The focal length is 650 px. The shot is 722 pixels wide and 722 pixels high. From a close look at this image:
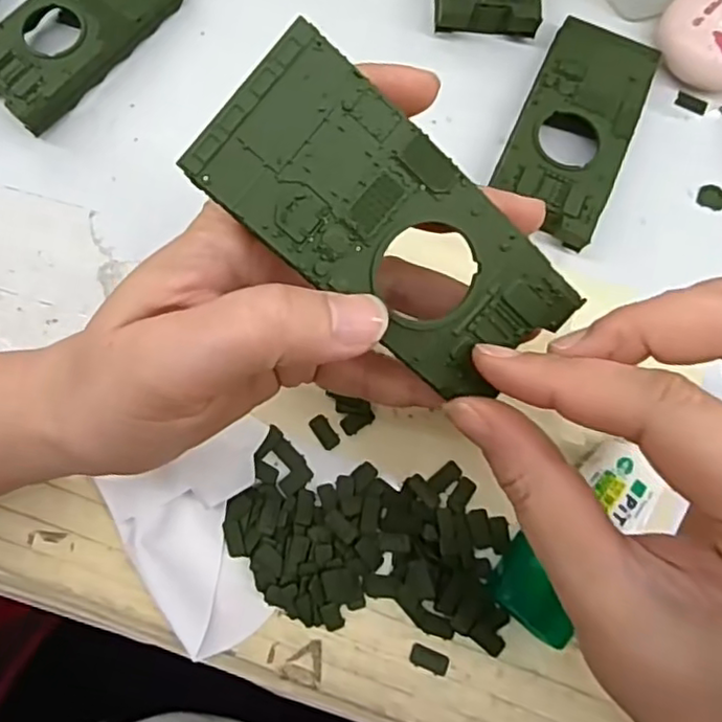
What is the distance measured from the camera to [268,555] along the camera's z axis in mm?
257

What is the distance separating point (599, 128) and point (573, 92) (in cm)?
2.0

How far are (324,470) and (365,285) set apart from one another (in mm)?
125

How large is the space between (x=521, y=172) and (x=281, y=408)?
0.462 ft

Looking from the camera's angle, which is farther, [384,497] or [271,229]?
[384,497]

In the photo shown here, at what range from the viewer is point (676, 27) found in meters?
0.30

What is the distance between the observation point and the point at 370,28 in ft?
1.00

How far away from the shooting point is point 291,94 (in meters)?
0.15

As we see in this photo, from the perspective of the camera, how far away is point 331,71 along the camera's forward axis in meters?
0.15

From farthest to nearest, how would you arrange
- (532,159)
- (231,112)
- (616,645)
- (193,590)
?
1. (532,159)
2. (193,590)
3. (616,645)
4. (231,112)

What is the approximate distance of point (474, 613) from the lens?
0.870ft

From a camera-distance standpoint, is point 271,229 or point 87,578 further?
point 87,578

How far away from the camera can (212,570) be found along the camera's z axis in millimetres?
259

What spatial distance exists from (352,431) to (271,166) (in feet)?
0.48

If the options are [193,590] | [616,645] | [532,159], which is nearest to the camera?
[616,645]

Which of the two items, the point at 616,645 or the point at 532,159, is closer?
the point at 616,645

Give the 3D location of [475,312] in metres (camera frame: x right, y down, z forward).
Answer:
(0.028, -0.014, 0.176)

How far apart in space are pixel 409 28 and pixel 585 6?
0.08 meters

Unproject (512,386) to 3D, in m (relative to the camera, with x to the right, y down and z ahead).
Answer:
(0.035, 0.005, 0.167)

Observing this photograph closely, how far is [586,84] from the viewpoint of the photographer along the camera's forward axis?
291 millimetres

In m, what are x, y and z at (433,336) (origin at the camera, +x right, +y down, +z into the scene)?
(0.017, -0.008, 0.175)

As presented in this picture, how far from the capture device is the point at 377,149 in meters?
0.15
